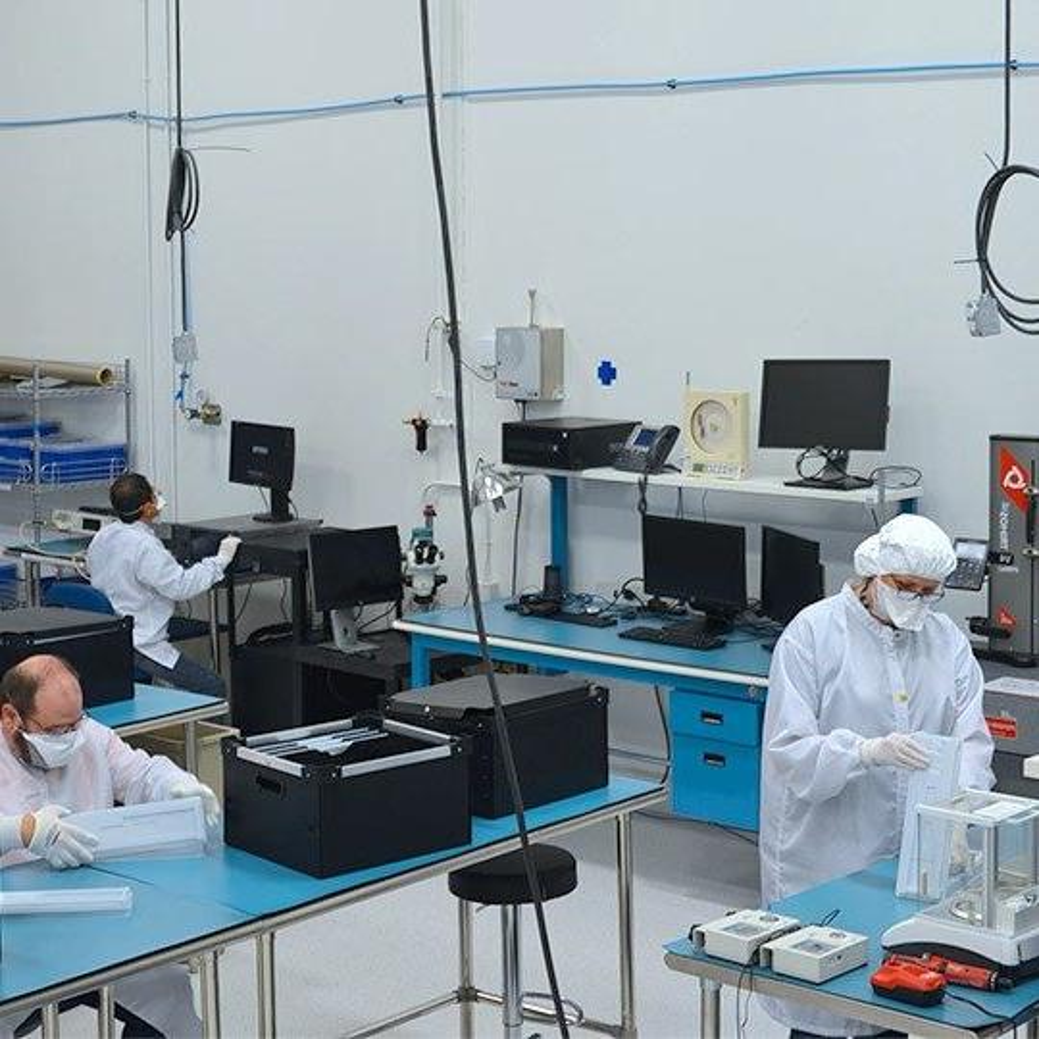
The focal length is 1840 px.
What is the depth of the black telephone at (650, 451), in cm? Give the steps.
Edge pixels: (613, 465), (679, 428)
Real span across the view ≈ 26.1 cm
Span in pixels = √((679 − 613)² + (465 − 428)²) = 76 px
Distance = focal length × real span ÷ span in pixels = 1840 × 26.1 ÷ 76 = 631.9 cm
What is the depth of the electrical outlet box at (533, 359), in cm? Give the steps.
Edge pixels: (529, 325), (529, 402)
Real span across the view ≈ 28.1 cm
Span in pixels = 402 − 325 = 77 px
Distance = focal length × real span ÷ span in pixels = 1840 × 28.1 ÷ 77 = 671.5 cm
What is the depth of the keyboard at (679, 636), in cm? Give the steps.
Edge pixels: (624, 630), (725, 643)
Real span across the view ≈ 32.5 cm
Span in pixels = √((725 − 624)² + (643 − 630)²) = 102 px
Distance = focal length × real span ÷ span in pixels = 1840 × 32.5 ÷ 102 = 586.3 cm
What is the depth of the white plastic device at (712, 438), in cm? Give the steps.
Edge pixels: (716, 390), (716, 475)
Real span across the view ≈ 28.2 cm
Span in pixels = 475 − 390 = 85 px
Distance = focal length × real span ÷ span in pixels = 1840 × 28.2 ÷ 85 = 610.4 cm
